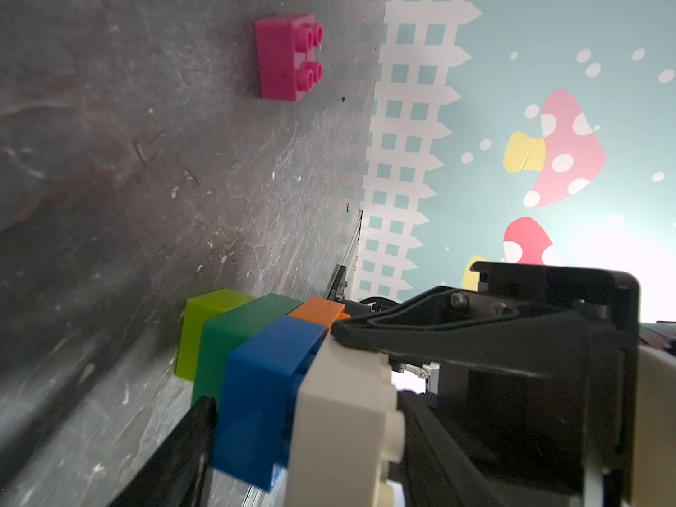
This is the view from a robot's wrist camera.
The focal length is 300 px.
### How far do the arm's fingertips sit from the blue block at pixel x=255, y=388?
around 1.9 centimetres

